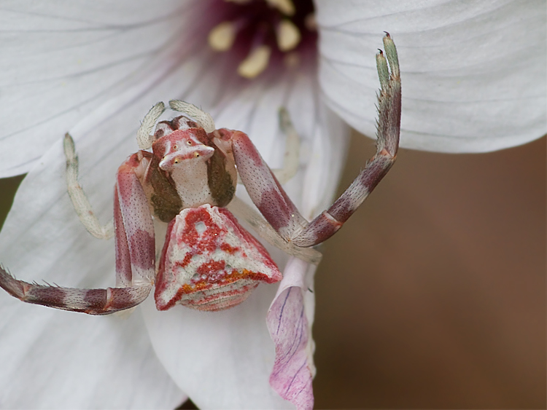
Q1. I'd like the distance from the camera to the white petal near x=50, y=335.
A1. 0.051 m

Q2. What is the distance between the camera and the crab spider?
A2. 0.047 m

